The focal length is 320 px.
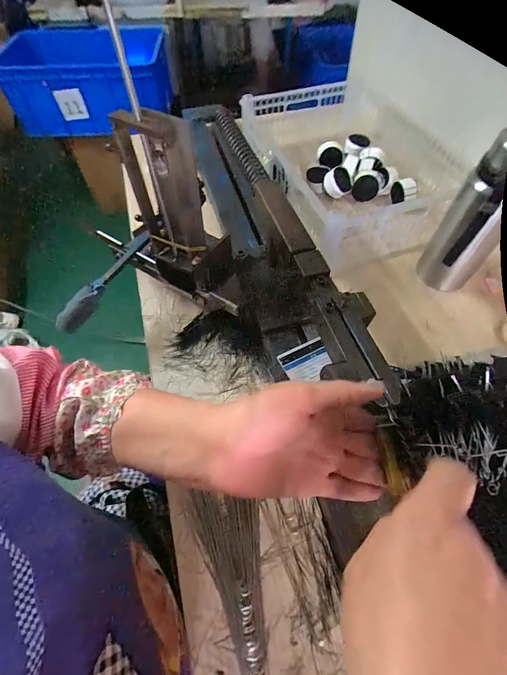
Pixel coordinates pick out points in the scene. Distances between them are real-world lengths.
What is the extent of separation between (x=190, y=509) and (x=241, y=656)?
13.2cm

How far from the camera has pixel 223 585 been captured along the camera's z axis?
0.319 meters

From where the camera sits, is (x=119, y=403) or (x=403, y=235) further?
(x=403, y=235)

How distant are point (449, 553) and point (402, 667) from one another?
0.046 meters

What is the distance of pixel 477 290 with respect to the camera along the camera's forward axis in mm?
502

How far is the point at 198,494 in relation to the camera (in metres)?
0.358

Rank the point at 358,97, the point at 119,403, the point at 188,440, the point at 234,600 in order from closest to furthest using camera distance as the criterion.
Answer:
the point at 188,440
the point at 119,403
the point at 234,600
the point at 358,97

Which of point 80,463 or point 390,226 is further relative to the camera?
point 390,226

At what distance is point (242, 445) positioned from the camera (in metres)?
0.206

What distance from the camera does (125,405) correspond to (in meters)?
0.254

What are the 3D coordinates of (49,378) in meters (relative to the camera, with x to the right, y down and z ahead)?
(-0.177, 0.036, 0.279)

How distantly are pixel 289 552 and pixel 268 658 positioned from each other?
8.4 centimetres

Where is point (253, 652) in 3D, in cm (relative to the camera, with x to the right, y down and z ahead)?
(0.0, 28.8, 29.4)

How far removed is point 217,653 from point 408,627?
0.263 metres

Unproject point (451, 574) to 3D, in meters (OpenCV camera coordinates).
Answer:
(0.083, 0.099, 0.135)

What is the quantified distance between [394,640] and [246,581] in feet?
0.778

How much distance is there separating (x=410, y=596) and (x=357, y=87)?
33.51 inches

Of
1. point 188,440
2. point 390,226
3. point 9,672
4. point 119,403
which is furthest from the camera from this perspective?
point 390,226

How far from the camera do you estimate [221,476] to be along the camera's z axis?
211mm

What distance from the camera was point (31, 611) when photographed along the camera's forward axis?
142 mm

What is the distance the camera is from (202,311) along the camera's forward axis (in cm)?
49.6

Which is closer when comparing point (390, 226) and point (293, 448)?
point (293, 448)

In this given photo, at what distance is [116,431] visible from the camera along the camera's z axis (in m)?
0.249
